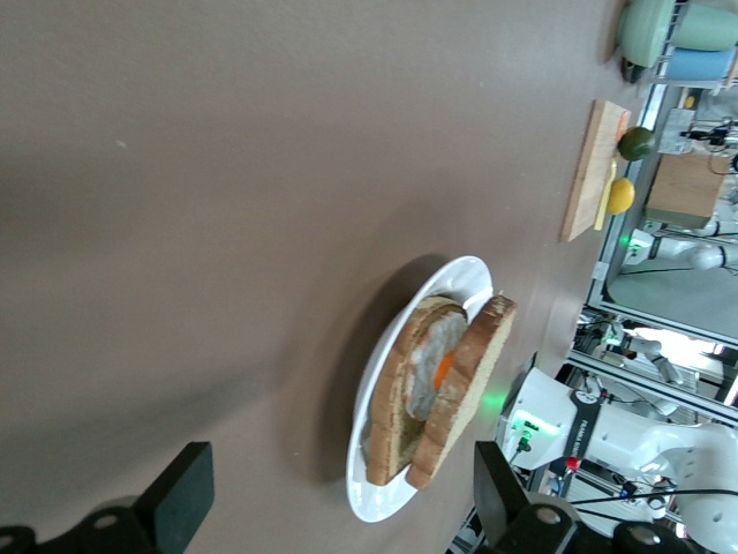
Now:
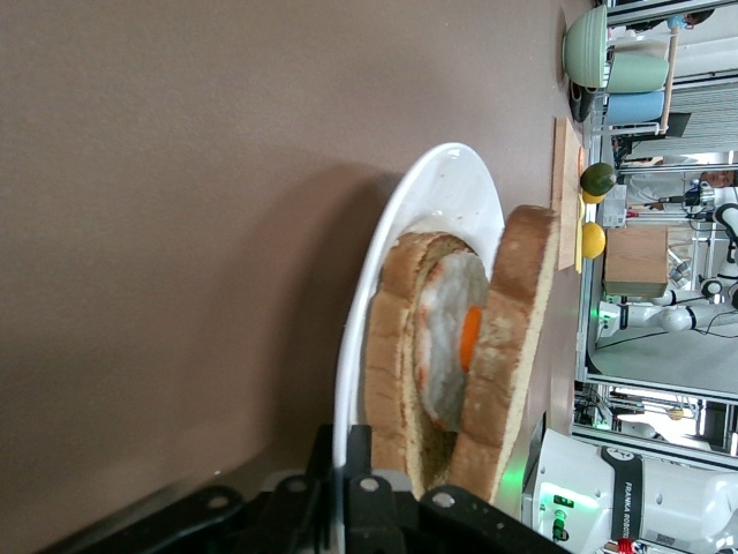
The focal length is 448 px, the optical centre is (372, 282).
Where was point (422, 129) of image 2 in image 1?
[435, 220]
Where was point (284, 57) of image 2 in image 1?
[341, 249]
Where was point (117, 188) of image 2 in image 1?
[263, 360]
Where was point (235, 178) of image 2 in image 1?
[311, 326]
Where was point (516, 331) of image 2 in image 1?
[458, 395]
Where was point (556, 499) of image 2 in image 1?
[526, 423]
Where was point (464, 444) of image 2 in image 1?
[424, 440]
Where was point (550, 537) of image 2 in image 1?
[515, 448]
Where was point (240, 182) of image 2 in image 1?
[313, 326]
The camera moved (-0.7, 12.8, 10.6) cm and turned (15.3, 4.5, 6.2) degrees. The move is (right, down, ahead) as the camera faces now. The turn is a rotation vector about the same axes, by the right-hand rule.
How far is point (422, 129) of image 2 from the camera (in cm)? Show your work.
In image 1: (435, 220)
Lens distortion: small
Corrected for the turn = (435, 220) rotated by (-15.3, -4.5, -6.2) degrees = (399, 336)
Disparity in y = 336 - 129 = 207 px
Pixels from centre = 336 - 282 = 54 px
Depth = (focal length * move down - pixels from centre * move ahead) / disparity = (448 * 12.8 - 54 * 10.6) / 207 = (5734.4 - 572.4) / 207 = 5162 / 207 = 24.9 cm
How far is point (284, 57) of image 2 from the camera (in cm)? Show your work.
In image 1: (341, 249)
Lens distortion: small
Corrected for the turn = (341, 249) rotated by (-15.3, -4.5, -6.2) degrees = (308, 375)
Disparity in y = 375 - 57 = 318 px
Pixels from centre = 375 - 282 = 93 px
Depth = (focal length * move down - pixels from centre * move ahead) / disparity = (448 * 12.8 - 93 * 10.6) / 318 = (5734.4 - 985.8) / 318 = 4748.6 / 318 = 14.9 cm
